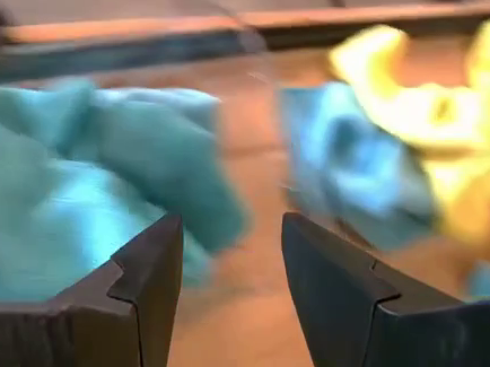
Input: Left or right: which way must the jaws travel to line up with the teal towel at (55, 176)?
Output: left
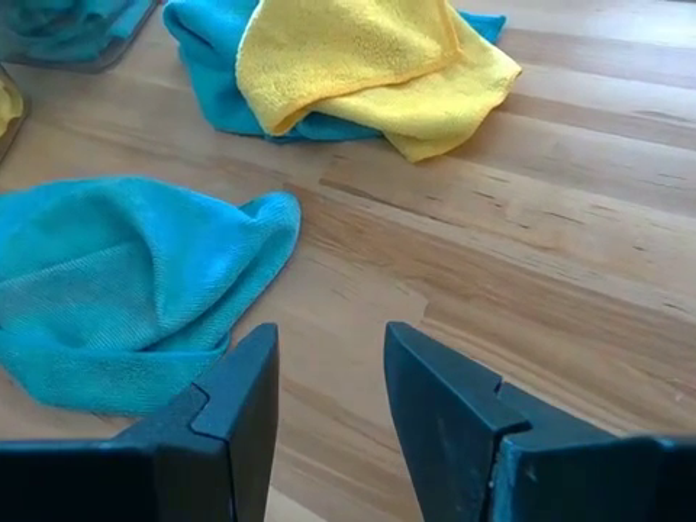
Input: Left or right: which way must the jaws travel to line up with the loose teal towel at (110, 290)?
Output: left
